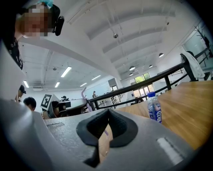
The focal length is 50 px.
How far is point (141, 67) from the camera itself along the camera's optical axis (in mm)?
5578

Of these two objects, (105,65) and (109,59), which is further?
(109,59)

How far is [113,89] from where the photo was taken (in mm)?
5245

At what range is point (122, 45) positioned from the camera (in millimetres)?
2986

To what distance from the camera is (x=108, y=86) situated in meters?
5.382

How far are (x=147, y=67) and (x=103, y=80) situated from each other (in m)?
5.868

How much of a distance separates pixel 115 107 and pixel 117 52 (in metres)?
3.840

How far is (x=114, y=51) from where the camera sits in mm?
3437

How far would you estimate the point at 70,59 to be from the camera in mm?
2700

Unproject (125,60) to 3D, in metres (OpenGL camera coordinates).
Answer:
(1.809, 2.417, -4.635)

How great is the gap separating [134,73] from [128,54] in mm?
3047

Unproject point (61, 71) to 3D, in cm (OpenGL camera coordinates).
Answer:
(-362.4, 107.3, -317.6)

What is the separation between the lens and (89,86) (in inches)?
236.18

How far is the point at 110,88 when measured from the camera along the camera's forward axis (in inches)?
207.71

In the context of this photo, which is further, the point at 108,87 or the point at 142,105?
the point at 108,87

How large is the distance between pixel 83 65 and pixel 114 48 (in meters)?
2.708

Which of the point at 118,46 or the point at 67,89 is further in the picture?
the point at 67,89
